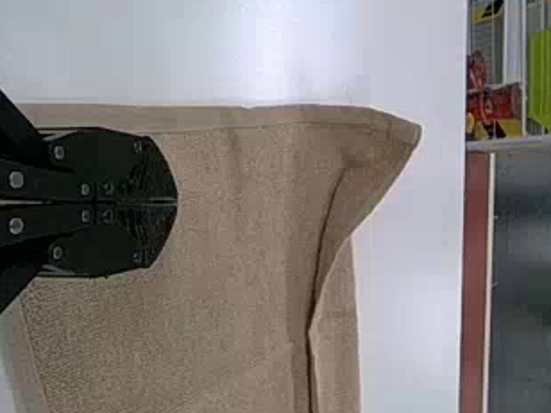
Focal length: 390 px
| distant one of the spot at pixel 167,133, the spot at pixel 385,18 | The spot at pixel 385,18 |
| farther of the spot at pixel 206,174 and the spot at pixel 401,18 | The spot at pixel 401,18 |
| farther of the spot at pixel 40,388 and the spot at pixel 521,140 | The spot at pixel 521,140 |
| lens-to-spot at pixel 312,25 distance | 353 mm |
